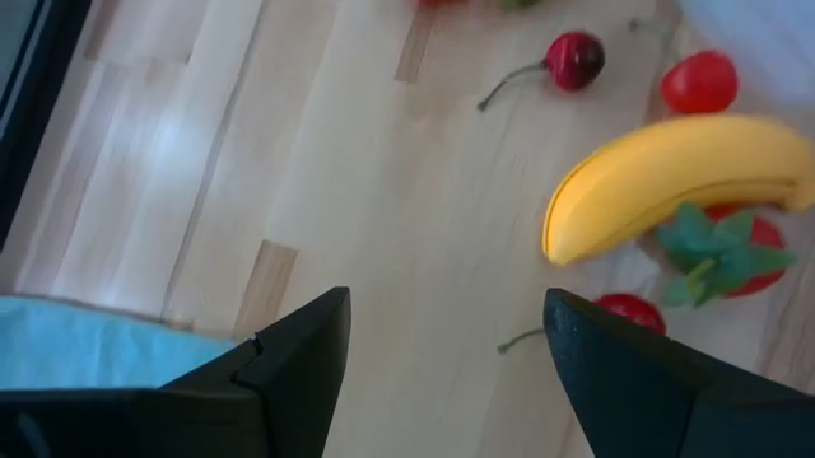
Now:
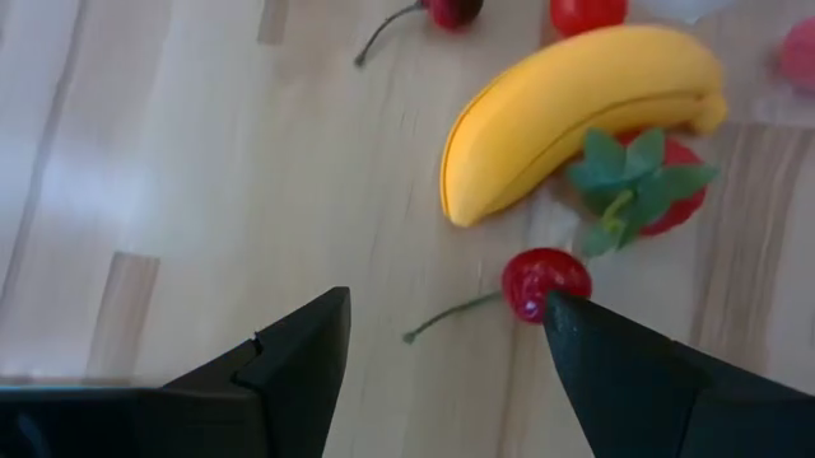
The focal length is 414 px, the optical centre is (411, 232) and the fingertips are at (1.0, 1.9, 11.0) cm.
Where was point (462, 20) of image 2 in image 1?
[579, 86]
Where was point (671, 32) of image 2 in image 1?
[774, 126]
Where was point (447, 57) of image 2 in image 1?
[561, 113]
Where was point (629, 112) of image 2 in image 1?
[724, 191]
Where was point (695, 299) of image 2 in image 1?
[762, 352]
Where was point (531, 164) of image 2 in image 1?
[628, 225]
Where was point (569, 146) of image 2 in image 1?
[664, 213]
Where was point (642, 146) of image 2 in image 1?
[730, 225]
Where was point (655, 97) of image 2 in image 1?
[750, 181]
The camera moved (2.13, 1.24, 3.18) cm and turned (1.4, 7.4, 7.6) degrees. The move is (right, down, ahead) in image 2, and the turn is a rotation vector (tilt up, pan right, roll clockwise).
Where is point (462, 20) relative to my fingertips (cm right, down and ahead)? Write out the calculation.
Match in image 1: (579, 86)
Lens distortion: small
Without the rotation = (579, 86) rotated by (-1.4, -7.4, -7.6) degrees = (500, 86)
Shift in y = 86 - 20 = 66 px
Pixels from centre = 86 - 232 = -146 px
Depth = (focal length · move down - pixels from centre · move ahead) / shift = (414 · 1.24 - (-146) · 3.18) / 66 = (513.36 - (-464.28)) / 66 = 977.64 / 66 = 14.8 cm
Right of the camera = (x - centre x) · depth / focal length = (462 - 411) · 14.8 / 414 = 1.8 cm
Down from the camera = (y - centre y) · depth / focal length = (20 - 232) · 14.8 / 414 = -7.6 cm
From the fingertips = (right, down, depth) - fingertips = (1.8, -7.6, 14.8) - (1.0, 1.9, 11.0) = (0.8, -9.5, 3.8) cm
Between the fingers? no
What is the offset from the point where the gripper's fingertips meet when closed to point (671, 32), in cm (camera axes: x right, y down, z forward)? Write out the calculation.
Match in image 1: (774, 126)
Lens distortion: small
Without the rotation = (774, 126) rotated by (-1.4, -7.4, -7.6) degrees = (673, 107)
Shift in y = 107 - 32 = 75 px
Pixels from centre = 107 - 232 = -125 px
Depth = (focal length · move down - pixels from centre · move ahead) / shift = (414 · 1.24 - (-125) · 3.18) / 75 = (513.36 - (-397.5)) / 75 = 910.86 / 75 = 12.1 cm
Right of the camera = (x - centre x) · depth / focal length = (671 - 411) · 12.1 / 414 = 7.6 cm
Down from the camera = (y - centre y) · depth / focal length = (32 - 232) · 12.1 / 414 = -5.8 cm
From the fingertips = (right, down, depth) - fingertips = (7.6, -5.8, 12.1) - (1.0, 1.9, 11.0) = (6.6, -7.7, 1.1) cm
Between the fingers? no
